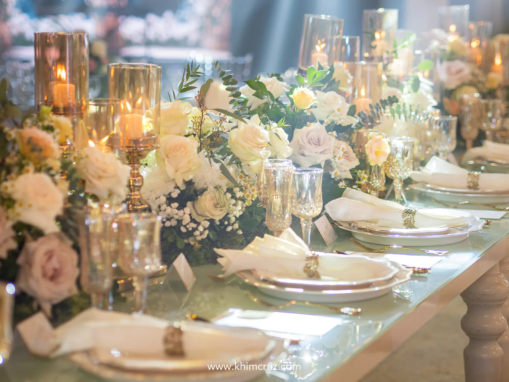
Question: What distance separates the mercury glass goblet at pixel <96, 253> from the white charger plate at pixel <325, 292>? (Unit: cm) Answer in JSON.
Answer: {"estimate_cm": 42.1}

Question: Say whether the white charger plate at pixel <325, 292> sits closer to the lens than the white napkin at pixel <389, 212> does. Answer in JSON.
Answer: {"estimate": true}

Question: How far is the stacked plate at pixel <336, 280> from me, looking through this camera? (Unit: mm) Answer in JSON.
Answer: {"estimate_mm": 1642}

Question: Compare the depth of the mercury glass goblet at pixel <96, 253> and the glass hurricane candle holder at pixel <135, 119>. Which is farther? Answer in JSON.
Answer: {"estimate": "glass hurricane candle holder"}

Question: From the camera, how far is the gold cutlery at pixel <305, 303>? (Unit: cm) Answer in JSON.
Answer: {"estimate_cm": 160.1}

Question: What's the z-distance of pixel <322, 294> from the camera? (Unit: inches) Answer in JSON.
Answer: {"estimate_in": 62.9}

